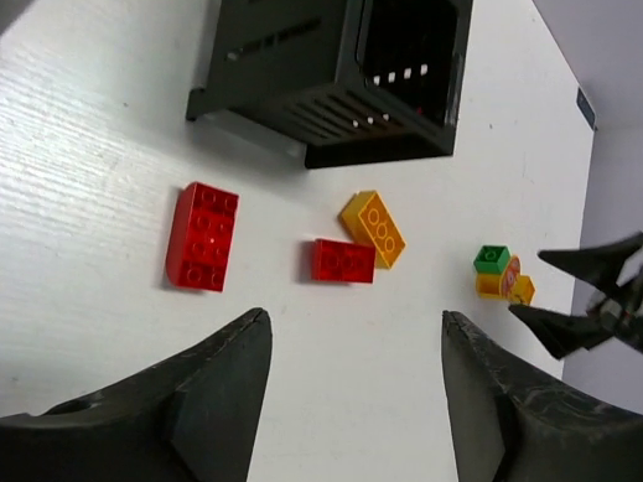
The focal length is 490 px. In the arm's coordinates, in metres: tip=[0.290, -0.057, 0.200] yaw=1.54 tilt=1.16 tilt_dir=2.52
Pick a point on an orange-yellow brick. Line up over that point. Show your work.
Orange-yellow brick: at (369, 223)
Going straight down, the gripper lands at: (97, 291)
Offset right in the picture ≈ 0.205 m
Offset up in the picture ≈ 0.046 m
Picture right, in the arm's axes = (cos(yaw), sin(yaw)) = (cos(1.54), sin(1.54)) = (0.031, 1.000)
Picture up, in the arm's axes = (-sin(yaw), cos(yaw)) = (-1.000, 0.031)
Move = offset right · picture right + offset up · picture up = 0.205 · (0.031, 1.000) + 0.046 · (-1.000, 0.031) = (-0.040, 0.206) m
Goal = tip + move = (0.290, -0.057) + (-0.040, 0.206) = (0.250, 0.149) m
Length of the move = √((-0.040)² + 0.206²) = 0.210 m
Lined up before moving (within 0.02 m)? 0.210 ≥ 0.02, so no
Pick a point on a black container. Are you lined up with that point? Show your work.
Black container: at (338, 56)
Going straight down, the gripper lands at: (97, 291)
Offset right in the picture ≈ 0.051 m
Offset up in the picture ≈ 0.111 m
Picture right, in the arm's axes = (cos(yaw), sin(yaw)) = (cos(1.54), sin(1.54)) = (0.031, 1.000)
Picture up, in the arm's axes = (-sin(yaw), cos(yaw)) = (-1.000, 0.031)
Move = offset right · picture right + offset up · picture up = 0.051 · (0.031, 1.000) + 0.111 · (-1.000, 0.031) = (-0.109, 0.054) m
Goal = tip + move = (0.290, -0.057) + (-0.109, 0.054) = (0.181, -0.003) m
Length of the move = √((-0.109)² + 0.054²) = 0.122 m
Lined up (within 0.02 m)? 0.122 ≥ 0.02, so no
